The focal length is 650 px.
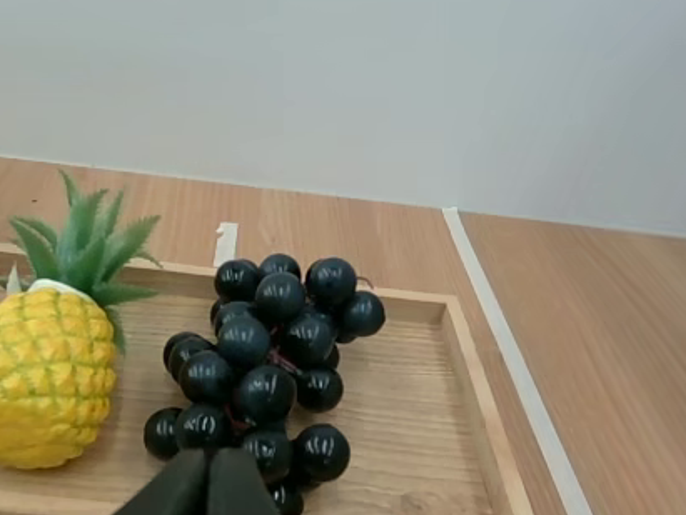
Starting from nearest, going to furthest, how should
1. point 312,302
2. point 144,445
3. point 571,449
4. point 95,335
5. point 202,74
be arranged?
point 95,335 → point 144,445 → point 312,302 → point 571,449 → point 202,74

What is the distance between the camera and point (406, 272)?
0.421 m

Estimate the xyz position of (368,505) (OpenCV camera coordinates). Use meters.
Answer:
(0.010, 0.098, 0.249)

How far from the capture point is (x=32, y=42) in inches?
16.39

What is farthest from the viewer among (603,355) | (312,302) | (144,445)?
(603,355)

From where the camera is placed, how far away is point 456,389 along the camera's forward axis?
317mm

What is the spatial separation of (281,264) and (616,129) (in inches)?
11.97

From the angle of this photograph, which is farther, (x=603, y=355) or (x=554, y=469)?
(x=603, y=355)

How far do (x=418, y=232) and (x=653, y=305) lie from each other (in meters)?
0.161

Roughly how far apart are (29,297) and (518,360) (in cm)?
25.3

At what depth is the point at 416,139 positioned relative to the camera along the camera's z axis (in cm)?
47.7

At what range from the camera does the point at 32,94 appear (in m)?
0.435

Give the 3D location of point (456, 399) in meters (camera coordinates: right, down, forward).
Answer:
(0.054, 0.068, 0.311)

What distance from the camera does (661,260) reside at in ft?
1.636

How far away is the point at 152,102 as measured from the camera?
1.460 ft

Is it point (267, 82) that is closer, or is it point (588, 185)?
point (267, 82)

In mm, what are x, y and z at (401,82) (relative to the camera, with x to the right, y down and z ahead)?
(39, -119, 454)

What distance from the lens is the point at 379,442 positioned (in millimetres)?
279

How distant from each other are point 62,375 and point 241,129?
0.284m

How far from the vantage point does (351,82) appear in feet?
1.479

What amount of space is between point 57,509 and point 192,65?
1.027 ft

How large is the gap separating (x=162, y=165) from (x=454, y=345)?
0.260 meters

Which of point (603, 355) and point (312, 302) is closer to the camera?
point (312, 302)
